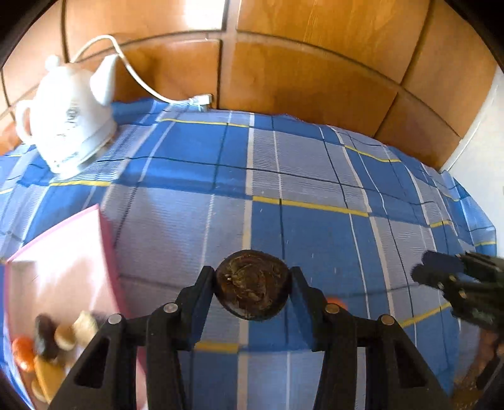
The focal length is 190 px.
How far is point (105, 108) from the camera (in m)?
0.20
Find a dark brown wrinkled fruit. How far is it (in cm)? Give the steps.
Pixel: (252, 281)
Edge pixels: (215, 274), (287, 296)
Span in the image = sqrt((287 - 215)^2 + (296 - 274)^2) = 75 px
Actual span: about 4.2 cm
Depth = focal length * actual span / span in the image = 190 * 4.2 / 75 = 10.6 cm
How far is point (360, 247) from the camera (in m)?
0.21
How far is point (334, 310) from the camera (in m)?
0.07
